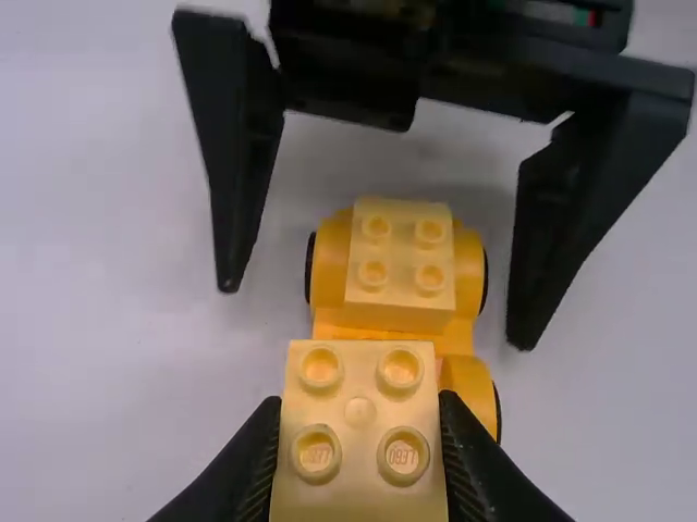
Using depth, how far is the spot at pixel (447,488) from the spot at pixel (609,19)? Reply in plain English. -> The segment joining the spot at pixel (447,488) and the spot at pixel (609,19) has a length of 11.9 cm.
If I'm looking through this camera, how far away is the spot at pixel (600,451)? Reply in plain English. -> From the lens, the spot at pixel (600,451) is about 13.9 cm away.
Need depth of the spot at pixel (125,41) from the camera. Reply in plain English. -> The range from the camera to the spot at pixel (125,41) is 24.0 cm.
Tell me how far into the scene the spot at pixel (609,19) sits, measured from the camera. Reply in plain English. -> From where the picture was taken, the spot at pixel (609,19) is about 10.8 cm away.
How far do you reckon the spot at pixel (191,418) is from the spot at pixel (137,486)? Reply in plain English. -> The segment joining the spot at pixel (191,418) and the spot at pixel (137,486) has a length of 2.4 cm.
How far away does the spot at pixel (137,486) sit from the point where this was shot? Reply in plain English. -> The camera sees the spot at pixel (137,486) at a depth of 12.9 cm.
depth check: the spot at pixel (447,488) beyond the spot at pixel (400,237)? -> nope
